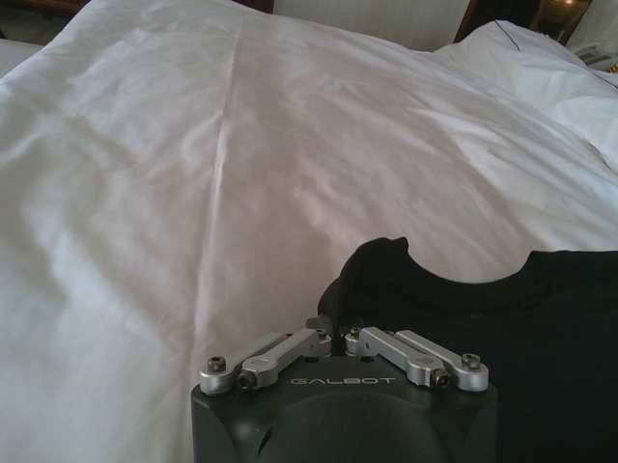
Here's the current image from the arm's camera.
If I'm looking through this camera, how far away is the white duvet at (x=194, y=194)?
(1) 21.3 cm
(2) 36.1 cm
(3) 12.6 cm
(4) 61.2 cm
(2)
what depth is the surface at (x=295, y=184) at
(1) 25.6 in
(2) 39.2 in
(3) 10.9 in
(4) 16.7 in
(4)
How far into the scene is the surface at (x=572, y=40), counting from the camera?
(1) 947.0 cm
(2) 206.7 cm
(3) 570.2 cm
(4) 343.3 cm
(2)
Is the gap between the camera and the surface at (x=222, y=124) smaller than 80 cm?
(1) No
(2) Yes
(2)
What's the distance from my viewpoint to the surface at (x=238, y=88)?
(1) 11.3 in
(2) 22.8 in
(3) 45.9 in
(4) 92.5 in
(2)
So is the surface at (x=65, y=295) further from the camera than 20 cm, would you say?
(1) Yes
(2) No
(1)
